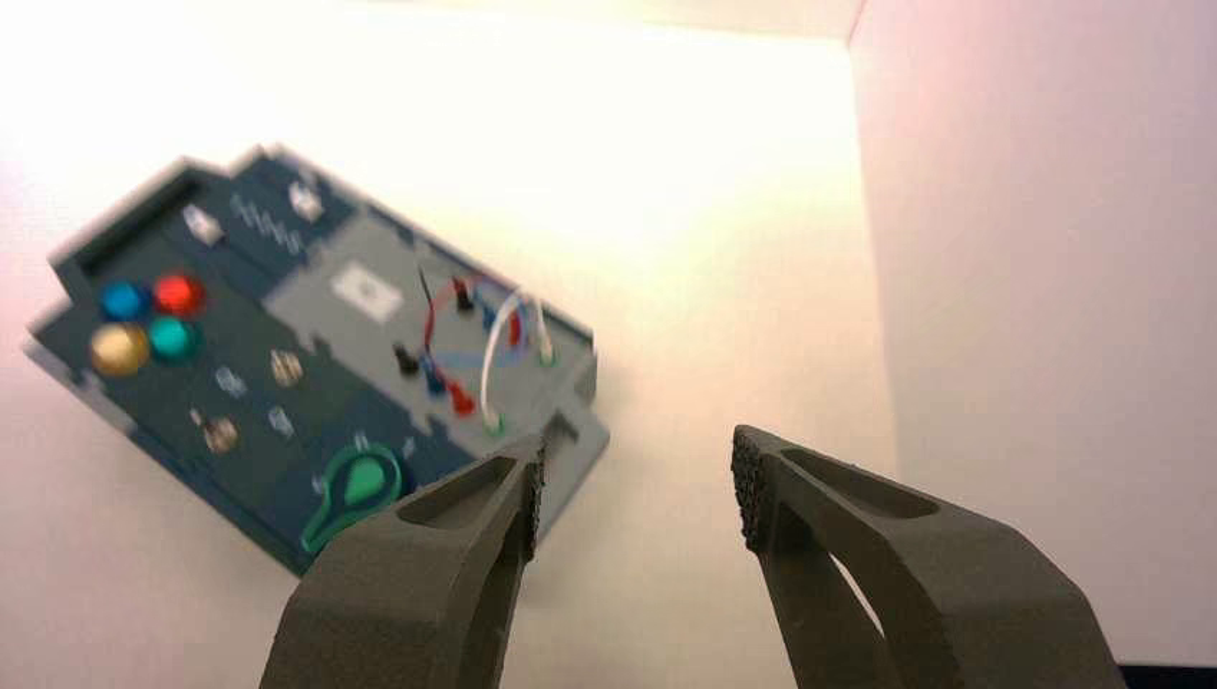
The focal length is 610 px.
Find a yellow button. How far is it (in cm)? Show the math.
Location: (118, 350)
Opposite edges: (119, 325), (119, 376)
Size in pixels = 376 - 325 = 51 px
Actual size ≈ 3.4 cm
Distance from the camera = focal length * actual size / size in pixels = 610 * 3.4 / 51 = 40.7 cm
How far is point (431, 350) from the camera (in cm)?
40.4
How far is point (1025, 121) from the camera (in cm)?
36.7
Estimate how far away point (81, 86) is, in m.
0.616
